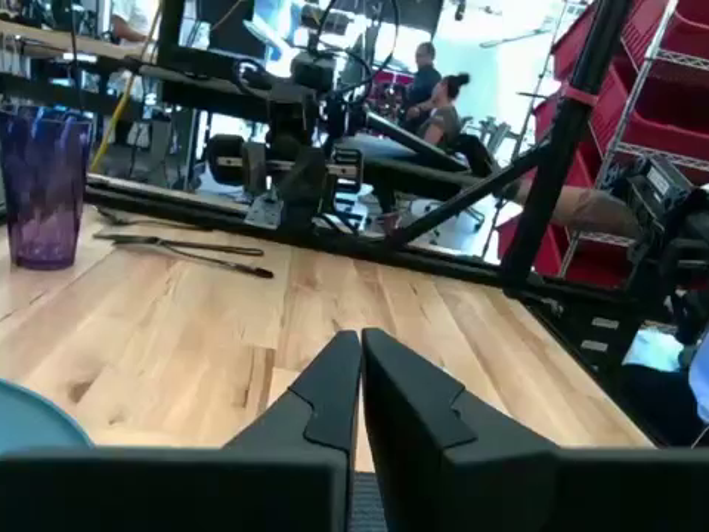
Please compute the straight-line distance between pixel x=232, y=469 and pixel x=519, y=376. Answer in mm. Number only.
Answer: 543
Could you estimate how far pixel x=203, y=285 is from the camera, in mm? Number only.
Answer: 548
Is pixel x=519, y=376 in front of pixel x=3, y=322, as seen from the camera? (Y/N)
Answer: N
What's the front-to-back distance from pixel x=409, y=483 to pixel x=56, y=281, relative to the camera, in mm? Number only.
Answer: 399
Estimate how far from the lens pixel x=81, y=342 is. Answer in mm. Number only.
Answer: 390
